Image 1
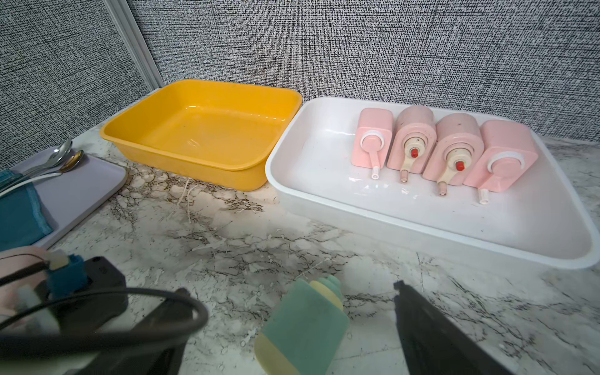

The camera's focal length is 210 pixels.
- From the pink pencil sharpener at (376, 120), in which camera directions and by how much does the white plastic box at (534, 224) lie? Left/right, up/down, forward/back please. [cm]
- 19.3 cm to the right, 14.6 cm down and 5.4 cm back
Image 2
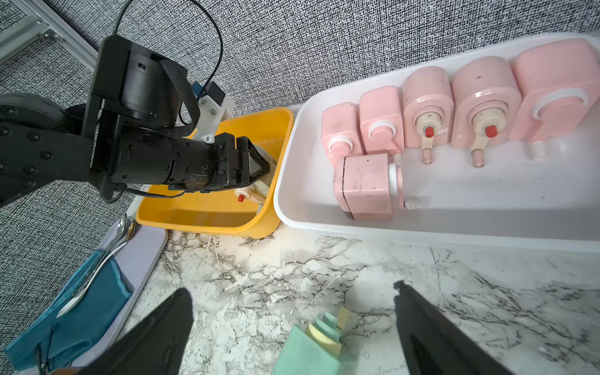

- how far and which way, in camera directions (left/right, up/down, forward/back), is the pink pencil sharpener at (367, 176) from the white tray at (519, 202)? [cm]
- 16.7 cm to the left, 2.8 cm up and 1.0 cm forward
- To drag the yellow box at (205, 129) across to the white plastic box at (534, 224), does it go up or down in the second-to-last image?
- Down
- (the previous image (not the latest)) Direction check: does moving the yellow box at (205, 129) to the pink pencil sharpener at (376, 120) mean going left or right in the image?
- Right
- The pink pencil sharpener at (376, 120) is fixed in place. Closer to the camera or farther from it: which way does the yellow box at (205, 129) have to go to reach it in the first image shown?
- Closer
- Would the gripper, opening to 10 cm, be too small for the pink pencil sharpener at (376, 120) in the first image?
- No
